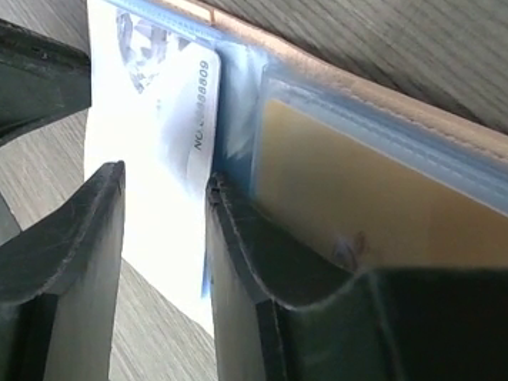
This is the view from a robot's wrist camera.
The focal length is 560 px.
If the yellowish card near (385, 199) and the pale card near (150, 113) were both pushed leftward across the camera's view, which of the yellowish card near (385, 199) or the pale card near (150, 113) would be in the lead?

the pale card

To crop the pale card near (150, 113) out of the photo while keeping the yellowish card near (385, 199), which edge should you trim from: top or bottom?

top

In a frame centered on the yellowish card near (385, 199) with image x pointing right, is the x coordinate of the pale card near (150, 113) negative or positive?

negative

